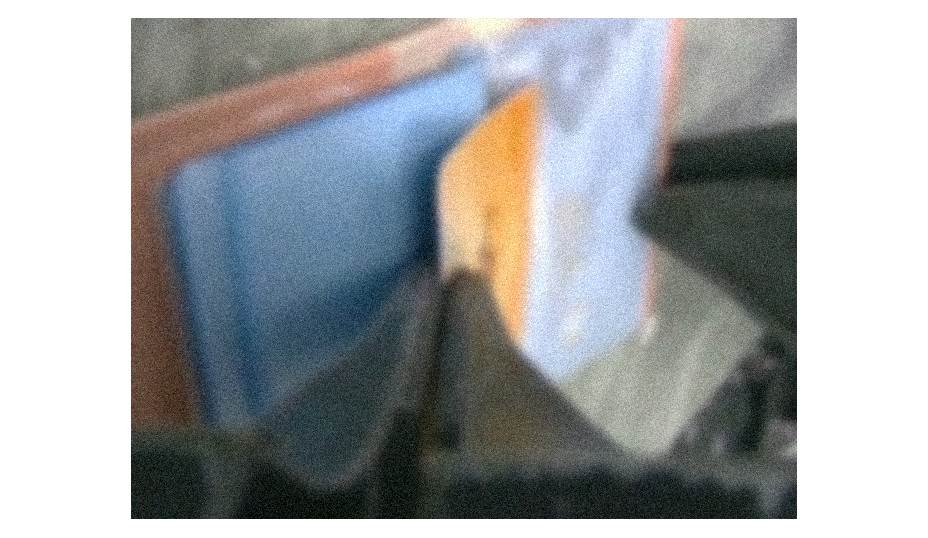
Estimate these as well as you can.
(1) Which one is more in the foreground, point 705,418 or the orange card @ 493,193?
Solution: the orange card @ 493,193
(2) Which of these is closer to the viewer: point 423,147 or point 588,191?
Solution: point 423,147
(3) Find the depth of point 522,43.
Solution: about 17 cm
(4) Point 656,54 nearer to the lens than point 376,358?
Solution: no
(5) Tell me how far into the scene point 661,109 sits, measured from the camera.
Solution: about 21 cm
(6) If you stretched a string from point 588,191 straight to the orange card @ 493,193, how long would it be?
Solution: about 4 cm
